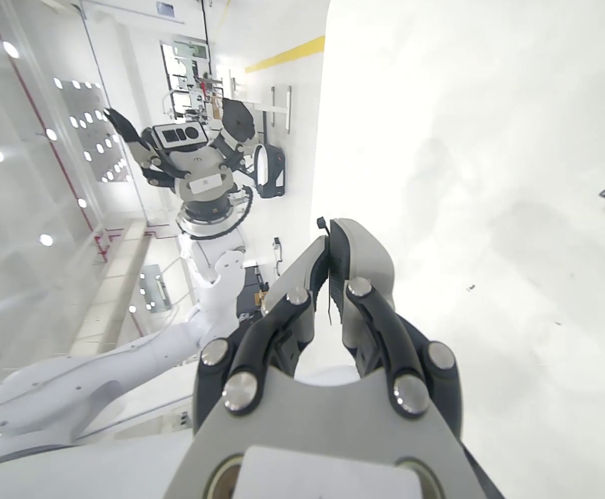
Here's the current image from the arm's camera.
1. depth of the spot at pixel (175,154)
[feet] Round it.
approx. 1 ft
2. Between the spot at pixel (99,139) and the spot at pixel (155,318), what's the distance? [feet] Round it.
approx. 17 ft
3. please estimate depth for the spot at pixel (284,240)
[feet] Round it.
approx. 11 ft
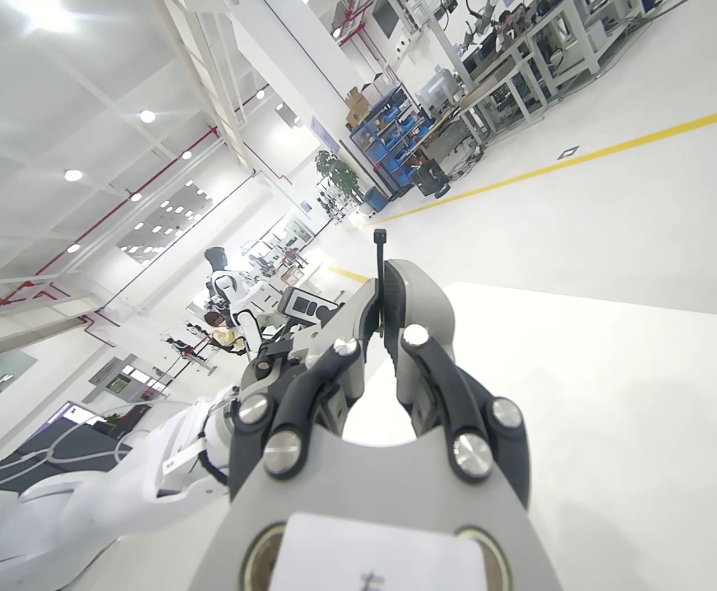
4. depth of the spot at pixel (615,232)
[feet] Round it.
approx. 4 ft
5. Between the spot at pixel (265,248) and the spot at pixel (662,138), what's the distance? [feet] Round it.
approx. 24 ft
6. please estimate depth for the spot at pixel (662,138)
[feet] Round it.
approx. 5 ft
